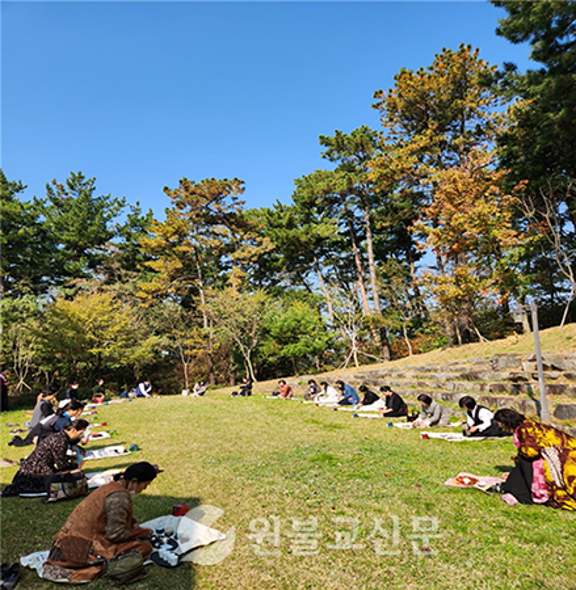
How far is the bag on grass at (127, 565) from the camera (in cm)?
310.0
